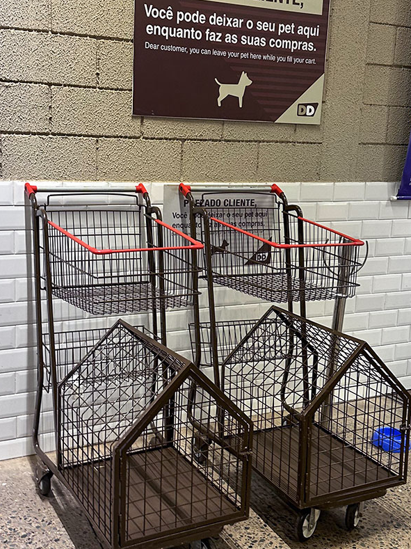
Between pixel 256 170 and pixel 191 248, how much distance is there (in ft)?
3.27

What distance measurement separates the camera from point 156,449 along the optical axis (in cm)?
268

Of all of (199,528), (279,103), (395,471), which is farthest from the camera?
(279,103)

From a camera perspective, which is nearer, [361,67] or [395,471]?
[395,471]

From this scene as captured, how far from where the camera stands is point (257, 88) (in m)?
3.13

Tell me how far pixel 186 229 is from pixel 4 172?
34.1 inches

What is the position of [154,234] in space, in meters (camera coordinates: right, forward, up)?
(-0.24, 3.07, 0.19)

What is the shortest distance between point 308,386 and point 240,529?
2.76 feet

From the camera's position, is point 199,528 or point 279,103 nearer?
point 199,528

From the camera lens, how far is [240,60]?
306 cm

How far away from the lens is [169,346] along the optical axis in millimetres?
3163

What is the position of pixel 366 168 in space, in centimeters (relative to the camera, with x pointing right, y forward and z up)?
(86, 352, 57)

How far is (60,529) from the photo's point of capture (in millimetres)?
2417

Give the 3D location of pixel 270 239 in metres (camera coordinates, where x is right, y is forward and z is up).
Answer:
(0.33, 3.33, 0.18)

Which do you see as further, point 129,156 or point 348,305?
point 348,305

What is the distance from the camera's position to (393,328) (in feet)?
12.4

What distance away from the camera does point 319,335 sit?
9.10ft

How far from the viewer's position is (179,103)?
297cm

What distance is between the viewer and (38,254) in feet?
8.69

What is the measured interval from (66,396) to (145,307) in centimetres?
86

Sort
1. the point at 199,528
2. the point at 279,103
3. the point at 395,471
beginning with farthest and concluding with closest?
the point at 279,103 → the point at 395,471 → the point at 199,528

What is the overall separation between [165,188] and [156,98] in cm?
40

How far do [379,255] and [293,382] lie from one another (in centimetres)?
86
